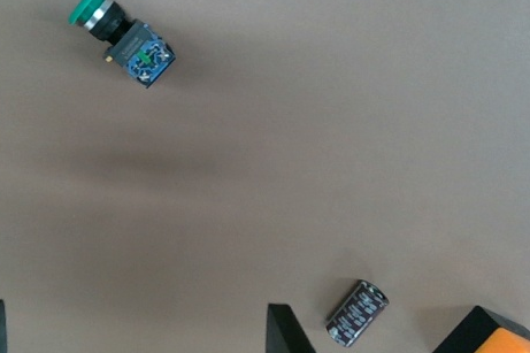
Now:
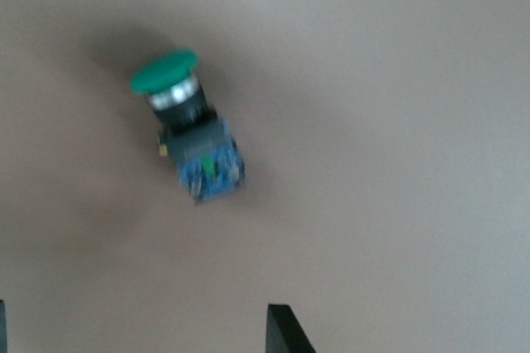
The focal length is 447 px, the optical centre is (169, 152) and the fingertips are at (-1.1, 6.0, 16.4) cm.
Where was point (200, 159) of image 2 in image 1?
[136, 55]
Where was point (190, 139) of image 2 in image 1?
[123, 44]
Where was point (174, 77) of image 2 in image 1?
[91, 2]
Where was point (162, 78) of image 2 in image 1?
[84, 6]
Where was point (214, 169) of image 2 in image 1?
[149, 58]
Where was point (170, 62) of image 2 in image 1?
out of view
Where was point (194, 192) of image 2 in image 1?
[143, 78]
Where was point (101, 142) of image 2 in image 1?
[69, 75]
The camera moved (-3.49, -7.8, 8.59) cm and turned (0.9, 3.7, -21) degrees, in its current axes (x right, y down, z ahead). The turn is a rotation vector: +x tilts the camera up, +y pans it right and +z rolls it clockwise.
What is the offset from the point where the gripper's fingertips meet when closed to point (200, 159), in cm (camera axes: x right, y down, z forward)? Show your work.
Match in image 1: (136, 55)
Lens distortion: small
Corrected for the turn = (136, 55) rotated by (-0.9, -3.7, 21) degrees = (143, 51)
Disparity in y = 51 − 159 = -108 px
Pixels from centre = 51 − 152 = -101 px
Depth = (focal length × move down − pixels from centre × move ahead) ÷ disparity = (447 × (-7.8) − (-101) × 8.59) ÷ (-108) = (-3486.6 − (-867.59)) ÷ (-108) = -2619.01 ÷ (-108) = 24.3 cm
Right of the camera = (x − centre x) × depth ÷ focal length = (200 − 169) × 24.3 ÷ 447 = 1.7 cm
Down from the camera = (y − centre y) × depth ÷ focal length = (159 − 152) × 24.3 ÷ 447 = 0.4 cm
Offset = (right, down, depth) − fingertips = (1.7, 0.4, 24.3) − (-1.1, 6.0, 16.4) = (2.8, -5.6, 7.9) cm
Is that point where the fingertips would close? no
